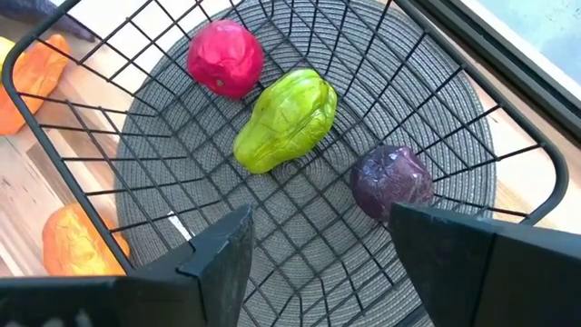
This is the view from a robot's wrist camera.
If this photo were rotated 90 degrees clockwise, would the purple onion end up above or below the red fruit at (x=225, y=55)? Answer: below
Which side of the red fruit at (x=225, y=55) is its near side to the gripper, left or right, as the camera sees it? Answer: right
Taking horizontal pixel position as a number rising toward the right, does the green pepper at (x=286, y=118) score lower than the purple onion? Answer: yes
